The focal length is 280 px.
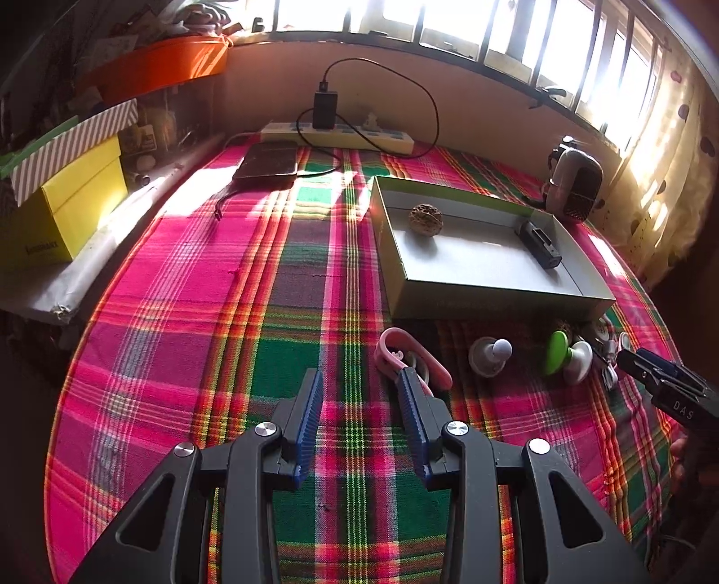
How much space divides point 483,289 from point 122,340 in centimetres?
24.6

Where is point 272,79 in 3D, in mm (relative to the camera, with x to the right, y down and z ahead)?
(-169, -443, 388)

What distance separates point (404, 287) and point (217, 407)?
0.412 ft

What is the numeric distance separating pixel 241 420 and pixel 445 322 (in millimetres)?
144

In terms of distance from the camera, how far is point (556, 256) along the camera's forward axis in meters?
0.24

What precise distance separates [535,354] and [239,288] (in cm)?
22.5

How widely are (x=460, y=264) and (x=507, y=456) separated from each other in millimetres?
190

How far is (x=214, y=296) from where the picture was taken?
0.17 meters

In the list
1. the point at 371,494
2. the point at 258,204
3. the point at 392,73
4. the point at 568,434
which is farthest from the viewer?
the point at 392,73

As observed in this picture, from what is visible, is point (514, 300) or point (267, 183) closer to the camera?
point (514, 300)

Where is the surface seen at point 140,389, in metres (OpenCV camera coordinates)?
(-0.131, 0.050, 0.122)

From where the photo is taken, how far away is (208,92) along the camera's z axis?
1.145 feet

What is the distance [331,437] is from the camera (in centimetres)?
12.9

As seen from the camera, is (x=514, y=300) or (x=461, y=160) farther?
(x=461, y=160)

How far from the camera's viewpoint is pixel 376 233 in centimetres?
23.1

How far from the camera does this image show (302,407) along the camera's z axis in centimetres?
9.0

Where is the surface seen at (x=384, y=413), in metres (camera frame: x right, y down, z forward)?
(0.014, 0.058, 0.141)

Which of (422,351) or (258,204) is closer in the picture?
(422,351)

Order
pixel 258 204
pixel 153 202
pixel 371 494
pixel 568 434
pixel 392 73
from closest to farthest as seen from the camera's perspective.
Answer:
1. pixel 371 494
2. pixel 568 434
3. pixel 258 204
4. pixel 153 202
5. pixel 392 73

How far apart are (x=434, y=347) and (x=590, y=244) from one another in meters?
0.43

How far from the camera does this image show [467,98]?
425mm

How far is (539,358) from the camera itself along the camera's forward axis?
178 mm

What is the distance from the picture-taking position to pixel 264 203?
0.833ft
